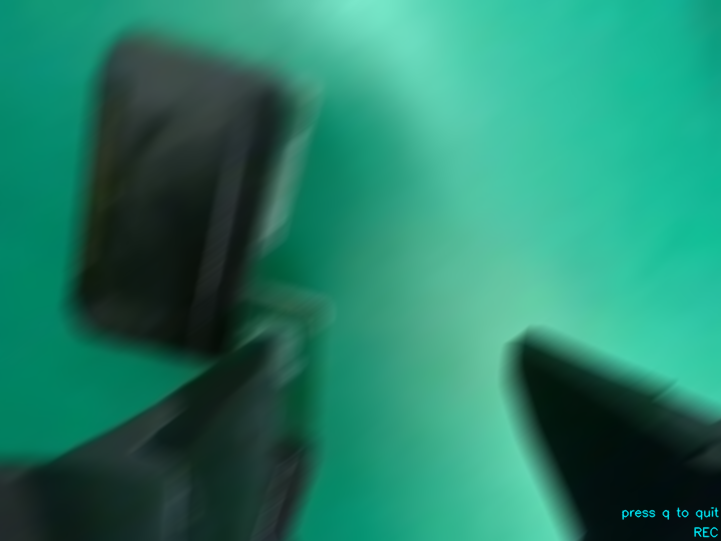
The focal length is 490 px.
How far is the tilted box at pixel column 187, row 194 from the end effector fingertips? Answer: 5.7 cm
